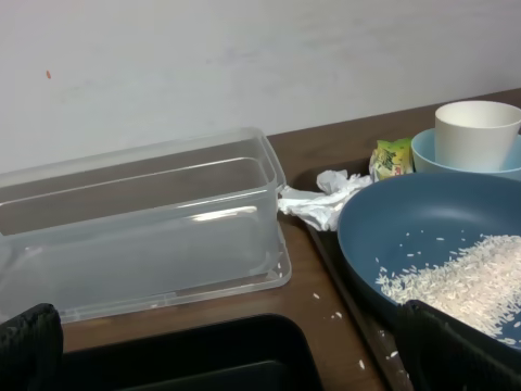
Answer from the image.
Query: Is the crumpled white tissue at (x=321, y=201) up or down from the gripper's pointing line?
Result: down
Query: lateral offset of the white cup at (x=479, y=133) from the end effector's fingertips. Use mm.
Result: 245 millimeters right
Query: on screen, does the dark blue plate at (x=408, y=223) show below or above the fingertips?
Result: above
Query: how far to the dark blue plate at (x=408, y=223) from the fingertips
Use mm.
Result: approximately 309 millimeters
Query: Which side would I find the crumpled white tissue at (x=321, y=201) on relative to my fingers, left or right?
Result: right
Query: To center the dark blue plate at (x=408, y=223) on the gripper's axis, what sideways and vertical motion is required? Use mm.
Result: 181 millimeters right, 104 millimeters down
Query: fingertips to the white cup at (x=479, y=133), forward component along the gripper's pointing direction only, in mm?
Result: approximately 260 millimeters
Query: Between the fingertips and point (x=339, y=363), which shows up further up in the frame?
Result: the fingertips
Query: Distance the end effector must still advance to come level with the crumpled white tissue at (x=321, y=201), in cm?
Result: approximately 25.4 centimeters
